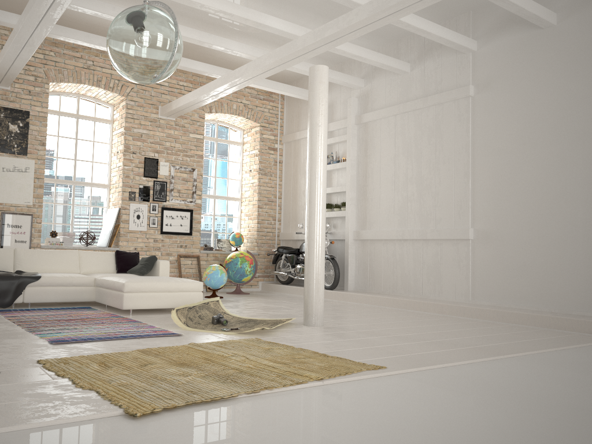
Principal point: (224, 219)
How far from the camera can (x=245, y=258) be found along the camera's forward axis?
10.3 meters

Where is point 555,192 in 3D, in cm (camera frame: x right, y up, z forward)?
(447, 37, 697)

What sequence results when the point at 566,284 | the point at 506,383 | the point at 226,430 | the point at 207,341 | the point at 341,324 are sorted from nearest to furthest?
the point at 226,430, the point at 506,383, the point at 207,341, the point at 341,324, the point at 566,284

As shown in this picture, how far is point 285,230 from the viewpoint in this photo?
38.5ft

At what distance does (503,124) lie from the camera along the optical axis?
764 centimetres

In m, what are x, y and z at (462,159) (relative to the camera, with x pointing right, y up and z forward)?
(3.75, 0.94, 8.13)

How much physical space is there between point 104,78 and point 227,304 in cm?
484

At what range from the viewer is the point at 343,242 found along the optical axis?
33.4ft

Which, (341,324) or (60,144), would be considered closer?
(341,324)

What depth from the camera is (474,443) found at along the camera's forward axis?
7.88 feet

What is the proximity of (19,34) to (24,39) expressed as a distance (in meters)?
0.16

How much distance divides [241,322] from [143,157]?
16.3 ft

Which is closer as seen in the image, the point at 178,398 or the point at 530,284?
the point at 178,398

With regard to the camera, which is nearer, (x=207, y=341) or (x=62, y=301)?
(x=207, y=341)

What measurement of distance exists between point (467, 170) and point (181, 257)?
5430mm

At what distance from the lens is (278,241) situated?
38.6 ft

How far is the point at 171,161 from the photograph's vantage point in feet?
34.0

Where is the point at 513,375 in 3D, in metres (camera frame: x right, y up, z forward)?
(2.16, -1.17, 3.86)

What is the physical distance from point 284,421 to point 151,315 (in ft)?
13.5

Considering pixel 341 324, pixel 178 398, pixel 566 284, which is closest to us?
pixel 178 398

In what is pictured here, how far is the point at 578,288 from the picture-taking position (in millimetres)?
6663

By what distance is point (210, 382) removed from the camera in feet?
10.7

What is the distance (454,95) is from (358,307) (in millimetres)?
3734
